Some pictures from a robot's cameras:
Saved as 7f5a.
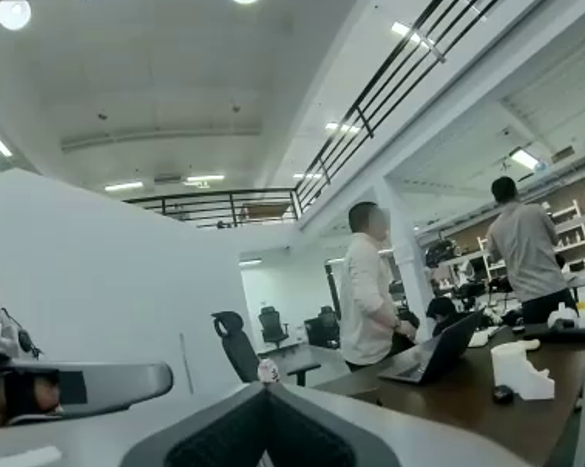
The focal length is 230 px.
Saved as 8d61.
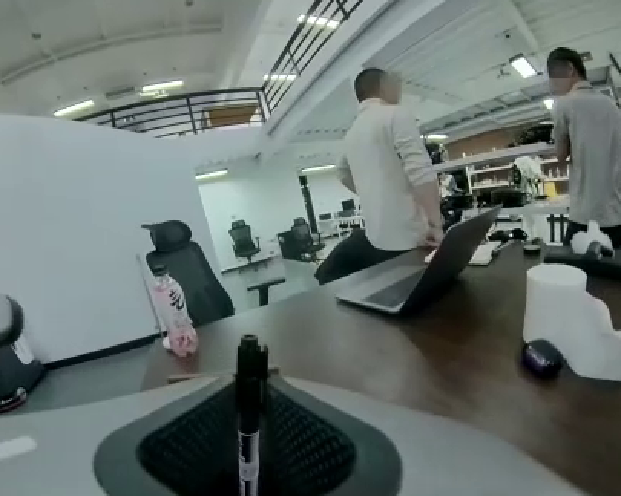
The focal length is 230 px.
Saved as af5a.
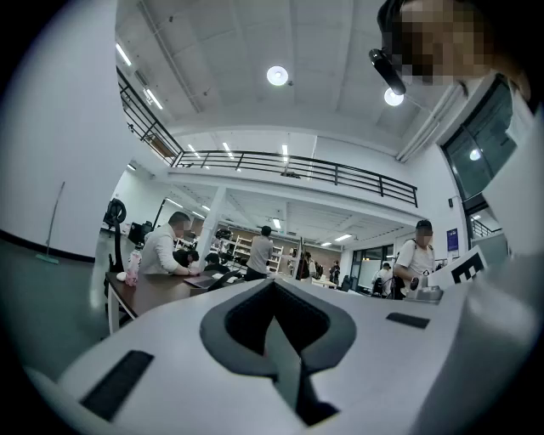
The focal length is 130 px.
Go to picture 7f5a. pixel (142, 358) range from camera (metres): 1.93
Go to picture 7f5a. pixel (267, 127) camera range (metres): 5.82
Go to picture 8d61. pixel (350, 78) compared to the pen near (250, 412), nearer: pen near (250, 412)
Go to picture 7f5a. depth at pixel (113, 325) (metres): 1.84
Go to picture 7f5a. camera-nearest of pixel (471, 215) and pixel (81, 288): pixel (81, 288)
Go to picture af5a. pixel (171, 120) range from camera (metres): 4.18
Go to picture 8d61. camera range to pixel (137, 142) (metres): 1.92
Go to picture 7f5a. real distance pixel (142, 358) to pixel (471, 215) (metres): 3.81
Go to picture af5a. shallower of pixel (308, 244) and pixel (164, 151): pixel (164, 151)
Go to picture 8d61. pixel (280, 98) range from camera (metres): 3.86
